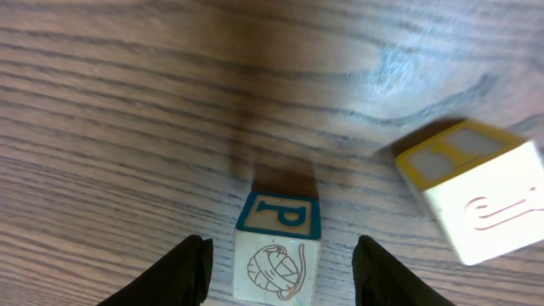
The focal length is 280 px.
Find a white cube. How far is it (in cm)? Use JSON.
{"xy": [278, 224], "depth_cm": 9.5}
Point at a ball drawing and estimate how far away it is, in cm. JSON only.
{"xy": [276, 275], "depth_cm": 9.4}
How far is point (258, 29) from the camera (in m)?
0.10
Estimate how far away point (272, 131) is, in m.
0.11
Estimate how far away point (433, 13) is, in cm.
9.0
